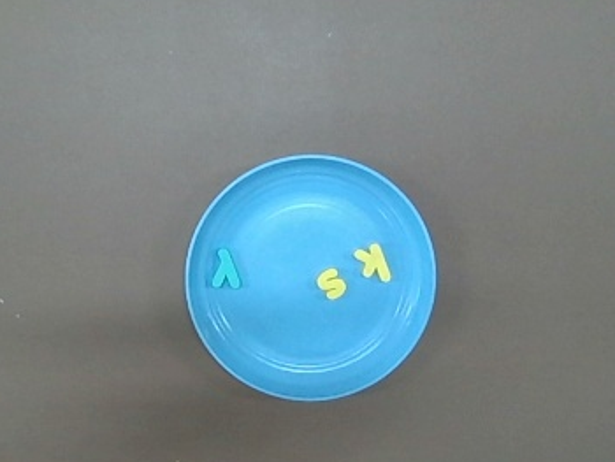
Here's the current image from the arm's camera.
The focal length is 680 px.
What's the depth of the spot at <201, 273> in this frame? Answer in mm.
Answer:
536 mm
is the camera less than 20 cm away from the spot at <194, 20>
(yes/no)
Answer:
no
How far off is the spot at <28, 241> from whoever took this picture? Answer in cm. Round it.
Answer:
54 cm
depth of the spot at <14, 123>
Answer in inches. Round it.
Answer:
21 in
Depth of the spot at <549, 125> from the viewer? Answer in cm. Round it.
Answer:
57 cm
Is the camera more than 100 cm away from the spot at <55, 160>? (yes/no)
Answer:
no
